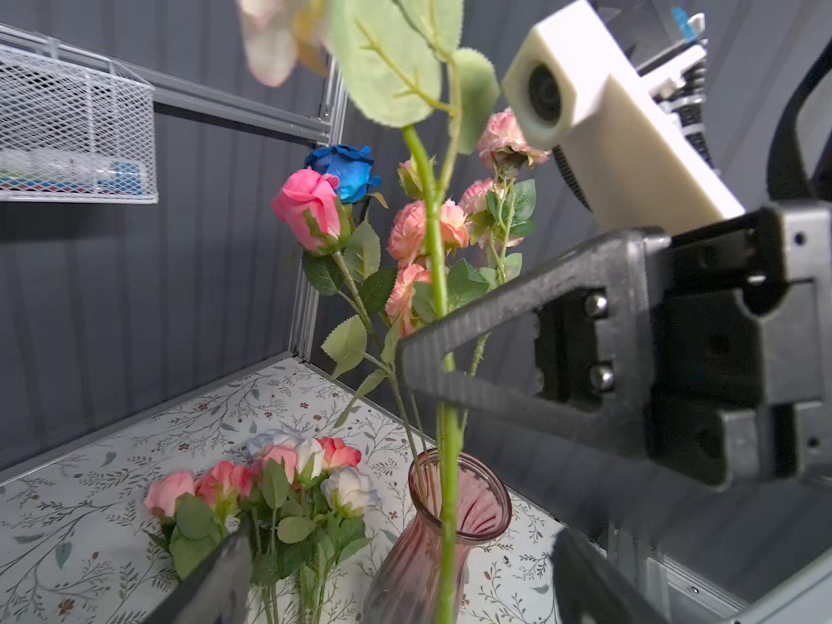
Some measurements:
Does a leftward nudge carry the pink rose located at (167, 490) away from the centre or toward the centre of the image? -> away from the centre
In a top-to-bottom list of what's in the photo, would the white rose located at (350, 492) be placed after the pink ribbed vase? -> no
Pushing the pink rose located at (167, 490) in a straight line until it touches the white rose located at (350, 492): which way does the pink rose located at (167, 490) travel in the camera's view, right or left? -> right
